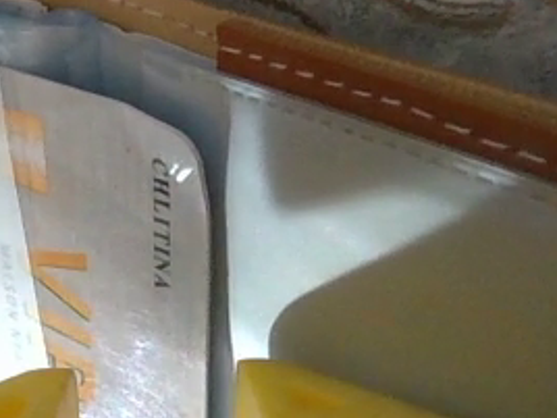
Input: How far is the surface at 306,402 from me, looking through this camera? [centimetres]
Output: roughly 8 cm
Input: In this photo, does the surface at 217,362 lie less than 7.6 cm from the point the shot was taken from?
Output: no
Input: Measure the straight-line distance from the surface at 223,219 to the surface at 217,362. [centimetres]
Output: roughly 2 cm
